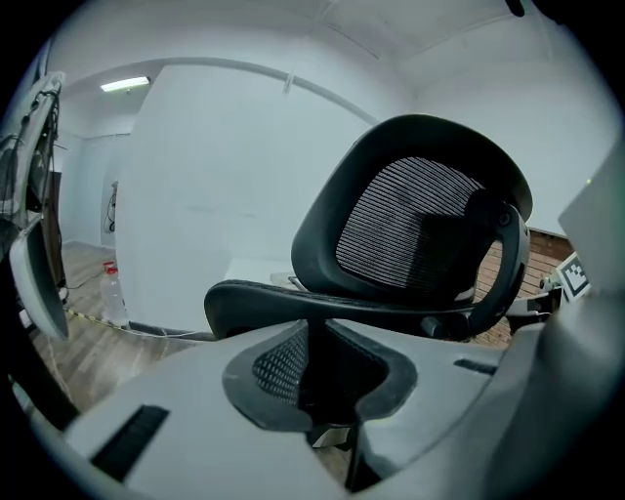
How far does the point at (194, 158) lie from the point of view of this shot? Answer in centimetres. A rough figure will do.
About 70 centimeters.
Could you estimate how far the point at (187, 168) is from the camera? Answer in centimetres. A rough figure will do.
Depth: 69 centimeters.
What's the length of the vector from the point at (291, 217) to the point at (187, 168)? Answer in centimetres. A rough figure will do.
78 centimeters or so.
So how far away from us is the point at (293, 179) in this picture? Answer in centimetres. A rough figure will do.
97 centimeters.
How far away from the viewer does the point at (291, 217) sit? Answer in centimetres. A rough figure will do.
Approximately 104 centimeters.
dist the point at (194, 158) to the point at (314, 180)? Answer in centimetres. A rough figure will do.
roughly 84 centimeters
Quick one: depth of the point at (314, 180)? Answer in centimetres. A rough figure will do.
103 centimeters.
